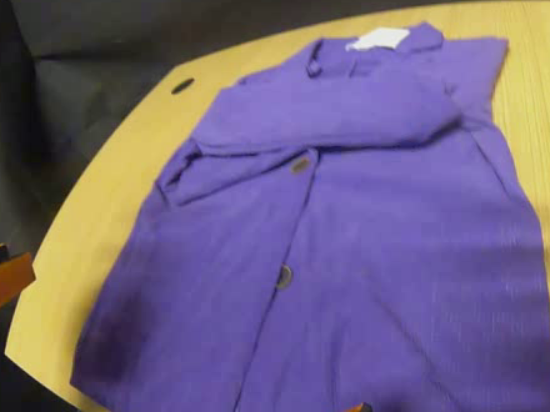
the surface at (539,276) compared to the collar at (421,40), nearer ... surface at (539,276)
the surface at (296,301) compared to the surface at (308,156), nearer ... surface at (296,301)
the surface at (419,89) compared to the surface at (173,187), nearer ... surface at (419,89)
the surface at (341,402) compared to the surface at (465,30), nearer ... surface at (341,402)
